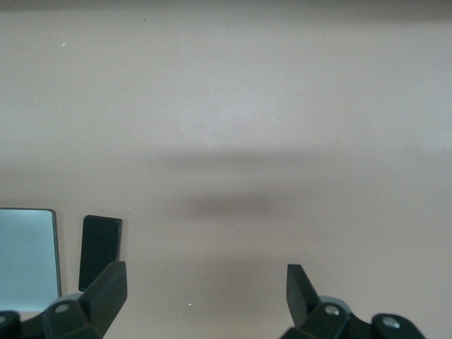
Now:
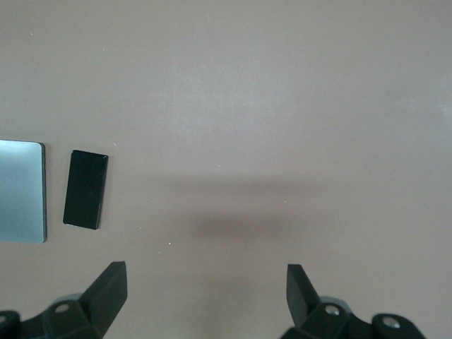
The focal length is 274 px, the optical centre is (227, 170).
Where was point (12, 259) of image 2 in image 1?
hidden
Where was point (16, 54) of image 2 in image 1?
[21, 119]
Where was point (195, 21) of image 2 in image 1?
[207, 77]
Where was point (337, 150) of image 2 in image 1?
[359, 202]
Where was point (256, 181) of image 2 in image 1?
[276, 238]
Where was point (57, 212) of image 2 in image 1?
[72, 277]
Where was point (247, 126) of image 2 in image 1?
[265, 183]
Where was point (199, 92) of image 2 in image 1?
[214, 150]
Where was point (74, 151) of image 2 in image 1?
[87, 216]
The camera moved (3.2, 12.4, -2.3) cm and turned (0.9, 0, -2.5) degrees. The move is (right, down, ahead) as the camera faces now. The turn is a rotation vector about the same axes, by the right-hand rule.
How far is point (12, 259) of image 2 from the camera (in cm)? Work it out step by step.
Same point in image 1: hidden, so can't triangulate
Depth by eye ≈ 58.3 cm
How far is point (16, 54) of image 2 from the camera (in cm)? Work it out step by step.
Same point in image 1: (21, 119)
Lens distortion: small
With the camera's turn undone = (21, 119) rotated by (-0.9, 0, 2.5) degrees = (24, 115)
Parallax in y = 115 - 54 = 61 px
Pixels from centre = 115 - 170 = -55 px
Depth = (focal length × move down - pixels from centre × move ahead) / parallax = (274 × 12.4 - (-55) × (-2.3)) / 61 = (3397.6 - 126.5) / 61 = 3271.1 / 61 = 53.6 cm
